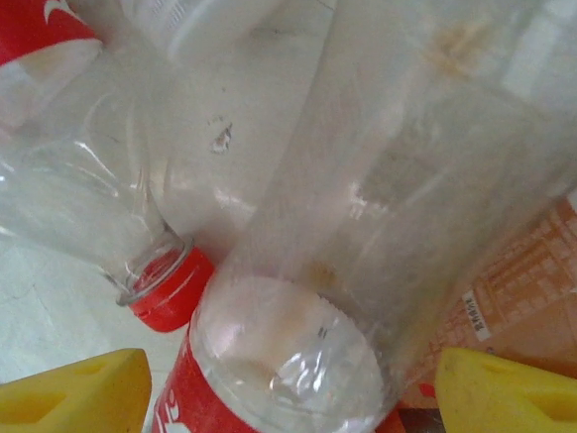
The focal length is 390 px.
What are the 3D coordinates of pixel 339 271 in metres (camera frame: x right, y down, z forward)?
(0.017, 0.019, 0.130)

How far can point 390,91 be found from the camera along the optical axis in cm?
11.3

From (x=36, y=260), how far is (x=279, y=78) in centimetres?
12.9

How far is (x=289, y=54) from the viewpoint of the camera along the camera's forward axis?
0.11 metres

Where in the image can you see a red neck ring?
[164, 290]

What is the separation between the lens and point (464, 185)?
11.9 cm

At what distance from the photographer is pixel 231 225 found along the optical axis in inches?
5.50

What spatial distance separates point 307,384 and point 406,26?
9.7 centimetres

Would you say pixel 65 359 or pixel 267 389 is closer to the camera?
pixel 267 389

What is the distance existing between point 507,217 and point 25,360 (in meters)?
0.22

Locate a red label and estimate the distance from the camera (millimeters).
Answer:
[237, 426], 90 millimeters

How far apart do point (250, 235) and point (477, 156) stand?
7.7 centimetres

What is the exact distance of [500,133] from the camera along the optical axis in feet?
0.37

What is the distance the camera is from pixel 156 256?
0.423 ft

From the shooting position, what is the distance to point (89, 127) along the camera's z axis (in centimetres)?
13.4

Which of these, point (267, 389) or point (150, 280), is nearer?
point (267, 389)

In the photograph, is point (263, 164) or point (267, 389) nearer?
point (267, 389)

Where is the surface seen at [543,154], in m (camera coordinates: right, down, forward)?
(0.074, -0.018, 0.112)

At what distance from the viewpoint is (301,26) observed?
0.11m

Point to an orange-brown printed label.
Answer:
(540, 290)
